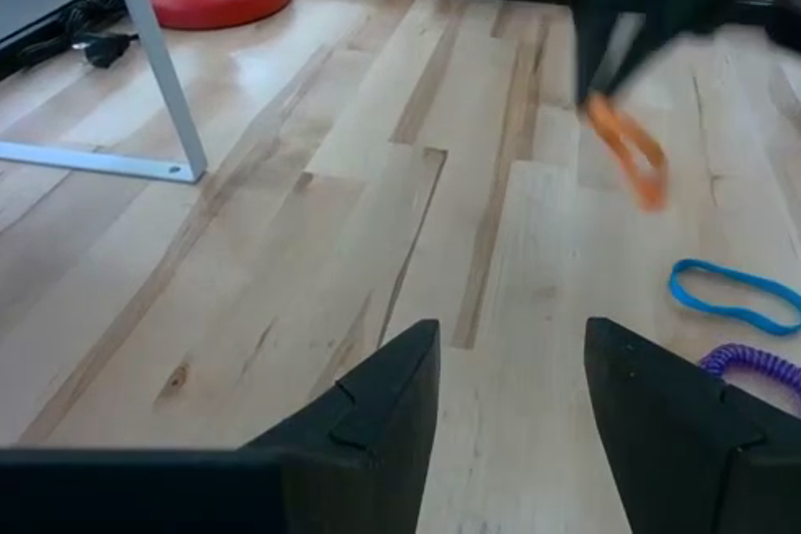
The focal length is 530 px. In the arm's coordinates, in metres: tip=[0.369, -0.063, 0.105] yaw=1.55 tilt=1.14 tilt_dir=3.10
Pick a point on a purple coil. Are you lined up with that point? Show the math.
Purple coil: at (733, 355)
Where the gripper would land if lowered straight down: (480, 529)
Error right in the image ≈ 0.121 m
Error up in the image ≈ 0.076 m
Image right, in the arm's axes = (cos(yaw), sin(yaw)) = (cos(1.55), sin(1.55)) = (0.021, 1.000)
Image up, in the arm's axes = (-sin(yaw), cos(yaw)) = (-1.000, 0.021)
Move = error right * image right + error up * image up = 0.121 * (0.021, 1.000) + 0.076 * (-1.000, 0.021) = (-0.073, 0.123) m
New position = tip + move = (0.369, -0.063) + (-0.073, 0.123) = (0.296, 0.060) m
Length of the move = sqrt((-0.073)^2 + 0.123^2) = 0.143 m
Lined up (within 0.02 m)? 0.143 >= 0.02, so no
